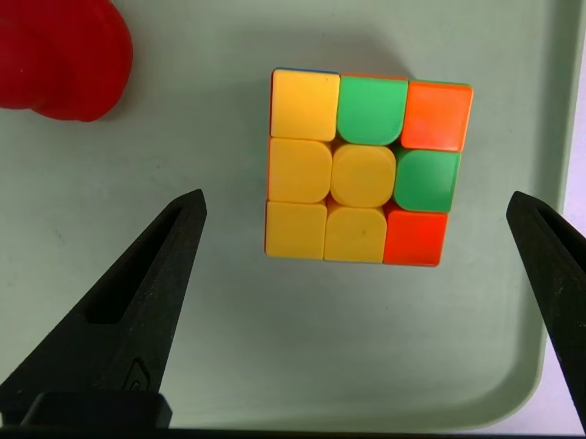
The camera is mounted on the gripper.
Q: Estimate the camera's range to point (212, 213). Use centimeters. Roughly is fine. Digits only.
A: 18
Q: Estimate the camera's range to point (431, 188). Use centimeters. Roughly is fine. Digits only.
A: 11
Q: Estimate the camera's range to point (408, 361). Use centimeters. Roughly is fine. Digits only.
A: 20
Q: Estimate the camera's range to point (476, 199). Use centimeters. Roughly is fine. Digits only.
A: 17
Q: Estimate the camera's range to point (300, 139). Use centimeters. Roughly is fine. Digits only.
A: 11
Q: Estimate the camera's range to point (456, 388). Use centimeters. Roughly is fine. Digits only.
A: 20
